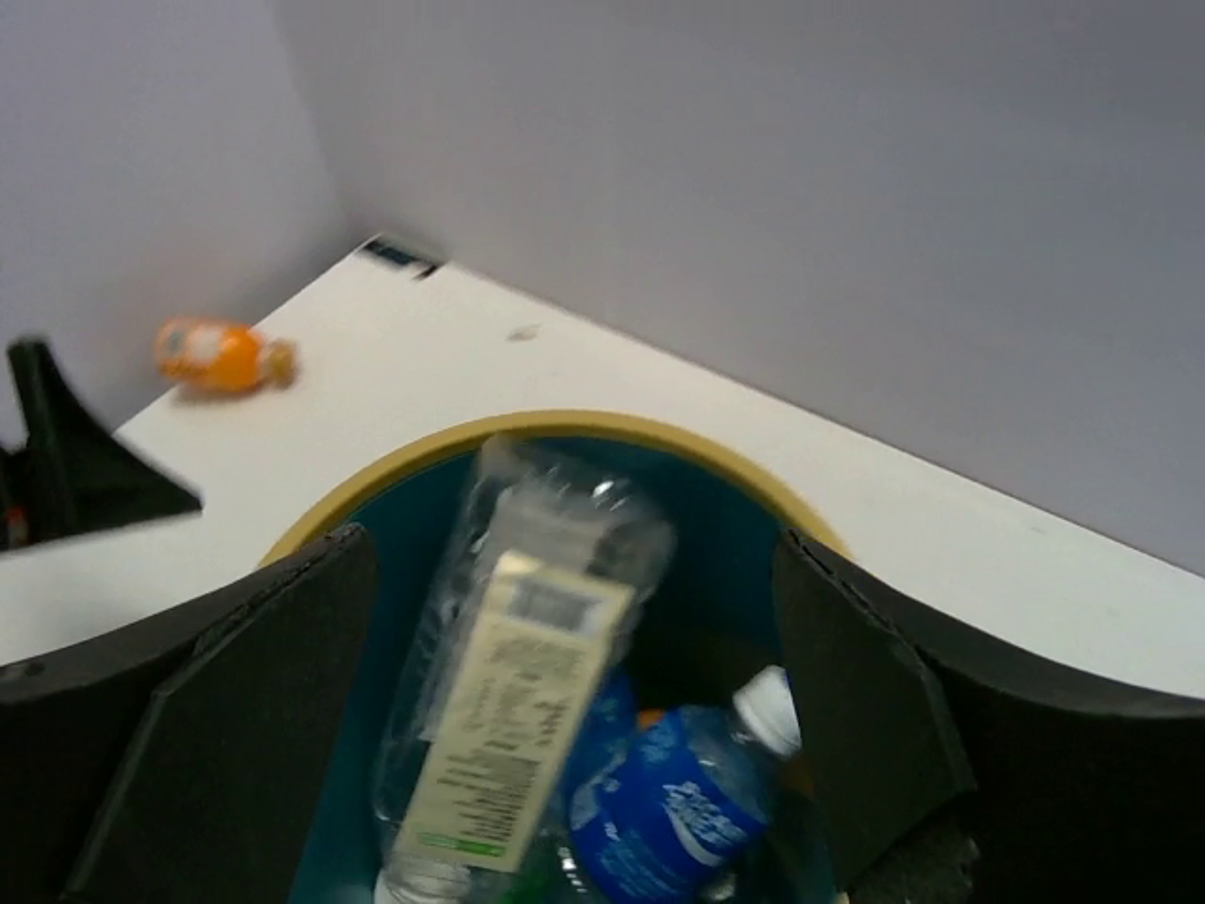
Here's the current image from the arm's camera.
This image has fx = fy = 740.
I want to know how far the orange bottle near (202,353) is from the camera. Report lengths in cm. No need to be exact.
~70 cm
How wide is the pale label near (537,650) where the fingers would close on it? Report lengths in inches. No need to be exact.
~2 in
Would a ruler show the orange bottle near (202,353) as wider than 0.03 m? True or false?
true
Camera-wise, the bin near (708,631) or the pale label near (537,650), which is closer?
the pale label
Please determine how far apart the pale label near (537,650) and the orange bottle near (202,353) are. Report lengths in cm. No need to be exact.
~58 cm
